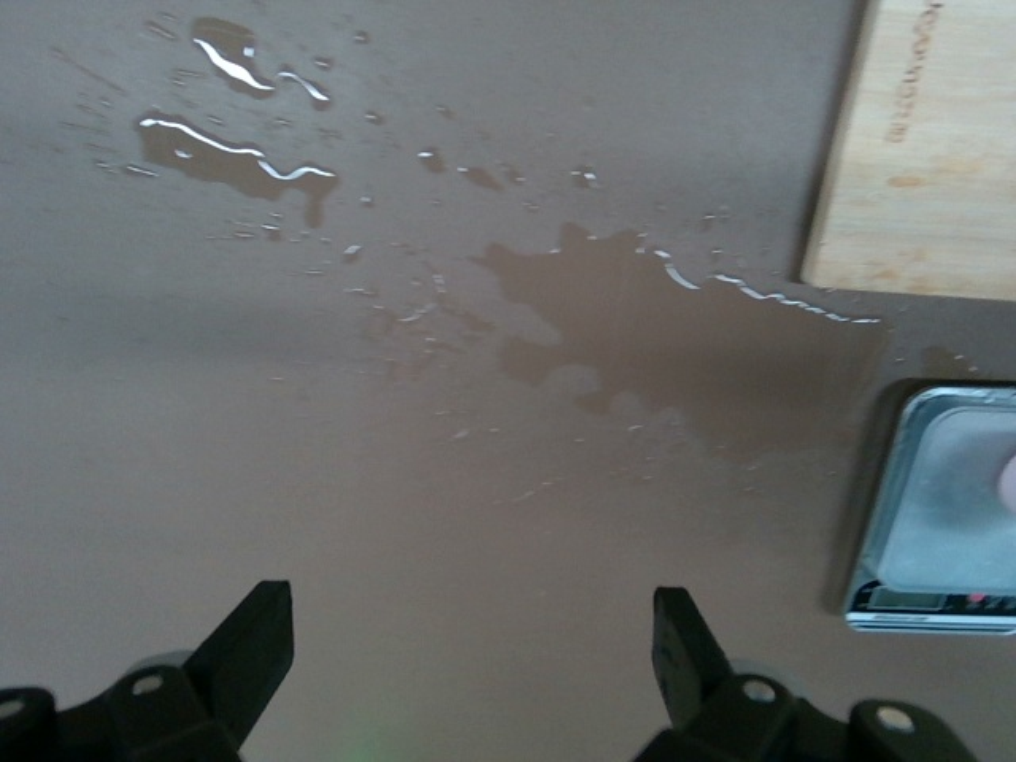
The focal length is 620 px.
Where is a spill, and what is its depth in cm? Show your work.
Position in the image: (175, 143)
Opposite edges: (139, 125), (323, 198)
Apparent size = sqrt((323 - 139)**2 + (198 - 125)**2) = 198 px
Actual size ~ 11.2 cm
Depth = focal length * actual size / apparent size = 620 * 11.2 / 198 = 35.1 cm
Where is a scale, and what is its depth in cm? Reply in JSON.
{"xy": [937, 562], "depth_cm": 42.6}
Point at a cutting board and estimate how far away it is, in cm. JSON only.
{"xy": [915, 215], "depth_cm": 35.9}
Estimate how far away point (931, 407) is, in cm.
39.2
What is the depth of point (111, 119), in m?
0.35
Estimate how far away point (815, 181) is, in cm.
36.6
